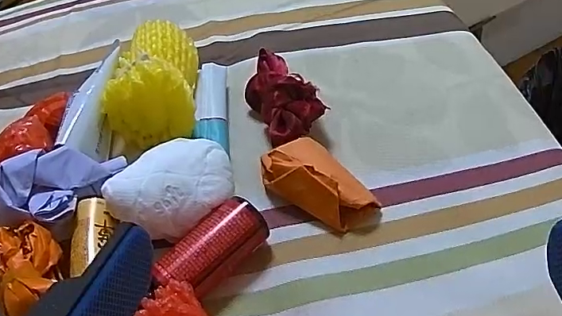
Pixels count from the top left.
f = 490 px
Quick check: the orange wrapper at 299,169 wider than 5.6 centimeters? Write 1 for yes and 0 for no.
0

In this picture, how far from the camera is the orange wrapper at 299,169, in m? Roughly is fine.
0.21 meters

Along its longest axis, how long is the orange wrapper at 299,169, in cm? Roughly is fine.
5 centimeters

